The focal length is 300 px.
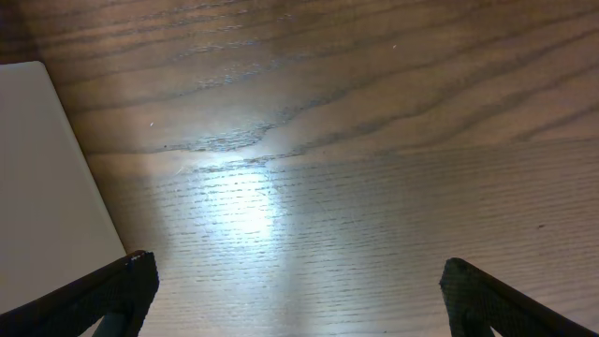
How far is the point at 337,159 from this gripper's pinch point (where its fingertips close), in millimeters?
99

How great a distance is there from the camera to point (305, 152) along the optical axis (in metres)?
0.181

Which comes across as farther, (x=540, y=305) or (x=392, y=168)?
(x=392, y=168)

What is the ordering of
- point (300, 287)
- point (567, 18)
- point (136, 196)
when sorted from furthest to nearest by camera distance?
point (300, 287)
point (136, 196)
point (567, 18)

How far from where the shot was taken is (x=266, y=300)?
9.44 inches

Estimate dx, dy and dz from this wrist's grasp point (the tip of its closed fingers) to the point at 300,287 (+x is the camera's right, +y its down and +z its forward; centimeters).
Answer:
(0.3, 5.8, 13.8)

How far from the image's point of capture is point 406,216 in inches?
7.86

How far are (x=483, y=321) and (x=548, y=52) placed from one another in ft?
0.477

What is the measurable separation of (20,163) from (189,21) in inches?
4.23

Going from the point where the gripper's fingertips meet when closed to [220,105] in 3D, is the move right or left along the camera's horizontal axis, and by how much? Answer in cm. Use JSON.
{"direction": "left", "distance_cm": 4.2}

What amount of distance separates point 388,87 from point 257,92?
0.232 feet

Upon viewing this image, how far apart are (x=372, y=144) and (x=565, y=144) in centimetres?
11.1

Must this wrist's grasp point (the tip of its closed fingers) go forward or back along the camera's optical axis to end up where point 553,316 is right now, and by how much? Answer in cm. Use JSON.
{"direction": "back", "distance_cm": 3.3}

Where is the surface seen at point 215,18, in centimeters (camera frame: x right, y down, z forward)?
(-4.0, -7.4, 15.0)

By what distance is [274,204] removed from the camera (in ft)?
0.653

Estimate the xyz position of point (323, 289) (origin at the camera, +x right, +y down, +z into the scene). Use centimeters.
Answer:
(2.0, 9.4, 23.2)

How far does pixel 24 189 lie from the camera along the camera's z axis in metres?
0.147

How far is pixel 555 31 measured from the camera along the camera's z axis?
0.483ft

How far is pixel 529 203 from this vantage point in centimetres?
19.2

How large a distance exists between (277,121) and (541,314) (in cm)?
13.9

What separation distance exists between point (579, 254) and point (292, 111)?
222 millimetres

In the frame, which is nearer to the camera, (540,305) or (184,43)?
(540,305)

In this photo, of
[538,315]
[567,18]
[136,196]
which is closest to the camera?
[538,315]

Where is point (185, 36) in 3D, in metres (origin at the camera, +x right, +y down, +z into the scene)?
(-0.057, -0.067, 0.154)

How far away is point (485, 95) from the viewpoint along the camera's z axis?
16.2 cm

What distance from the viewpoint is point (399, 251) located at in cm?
21.3
